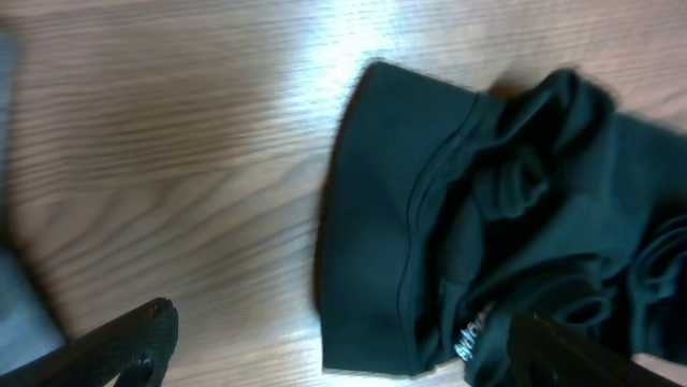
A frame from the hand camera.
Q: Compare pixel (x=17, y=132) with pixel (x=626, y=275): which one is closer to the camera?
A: pixel (x=17, y=132)
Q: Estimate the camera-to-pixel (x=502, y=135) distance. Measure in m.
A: 0.19
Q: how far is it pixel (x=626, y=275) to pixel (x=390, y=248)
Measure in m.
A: 0.17
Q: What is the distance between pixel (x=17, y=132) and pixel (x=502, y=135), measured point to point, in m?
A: 0.26
